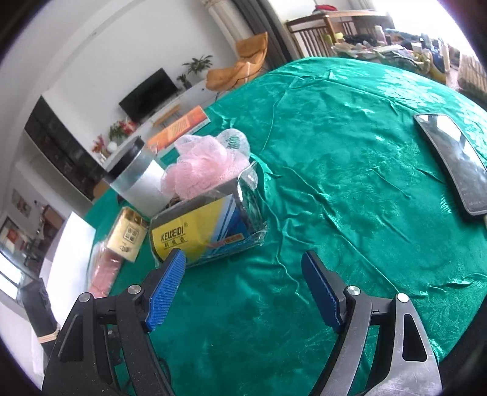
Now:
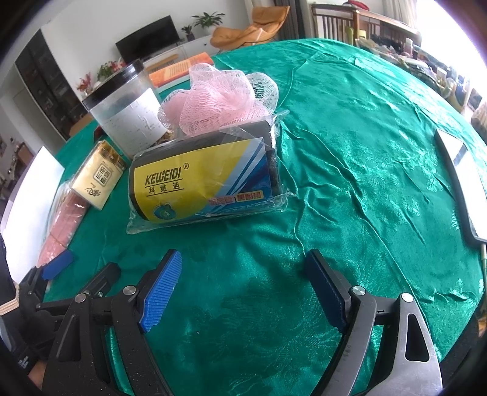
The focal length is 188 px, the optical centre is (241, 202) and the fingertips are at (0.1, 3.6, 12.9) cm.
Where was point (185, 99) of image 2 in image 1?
[174, 173]
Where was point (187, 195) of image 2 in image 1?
[191, 245]
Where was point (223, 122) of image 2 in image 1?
[209, 182]
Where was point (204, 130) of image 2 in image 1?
[195, 192]
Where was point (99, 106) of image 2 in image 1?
[116, 181]
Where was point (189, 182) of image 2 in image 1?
[190, 235]
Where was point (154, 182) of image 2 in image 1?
[167, 239]
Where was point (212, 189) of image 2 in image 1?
[206, 238]
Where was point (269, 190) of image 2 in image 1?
[246, 231]
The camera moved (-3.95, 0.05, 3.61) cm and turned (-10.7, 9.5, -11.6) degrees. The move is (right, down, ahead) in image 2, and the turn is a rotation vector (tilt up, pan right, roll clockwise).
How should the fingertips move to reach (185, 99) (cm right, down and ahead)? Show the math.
Match in image 1: (174, 173)
Lens distortion: too large to triangulate
Estimated depth ≈ 13.1 cm
Right of the camera ≈ -4.5 cm
Down from the camera ≈ -8.4 cm
From the fingertips = (right, down, depth) − fingertips = (-4.5, -8.4, 13.1) − (0.1, 3.6, 12.9) = (-4.6, -12.0, 0.2) cm
Between the fingers? no
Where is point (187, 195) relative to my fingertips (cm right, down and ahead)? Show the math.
Match in image 1: (191, 245)
Lens distortion: small
Corrected for the turn = (191, 245) rotated by (10.7, -9.5, 11.6) degrees = (153, 196)
Disparity in x = 153 − 187 = -34 px
Pixels from centre = 153 − 241 = -88 px
Depth = (focal length × move right − pixels from centre × move ahead) ÷ disparity = (188 × (-3.95) − (-88) × 3.61) ÷ (-34) = (-742.6 − (-317.68)) ÷ (-34) = -424.92 ÷ (-34) = 12.5 cm
Right of the camera = (x − centre x) × depth ÷ focal length = (187 − 241) × 12.5 ÷ 188 = -3.6 cm
Down from the camera = (y − centre y) × depth ÷ focal length = (195 − 202) × 12.5 ÷ 188 = -0.5 cm
From the fingertips = (right, down, depth) − fingertips = (-3.6, -0.5, 12.5) − (0.1, 3.6, 12.9) = (-3.7, -4.1, -0.4) cm
Between the fingers? no
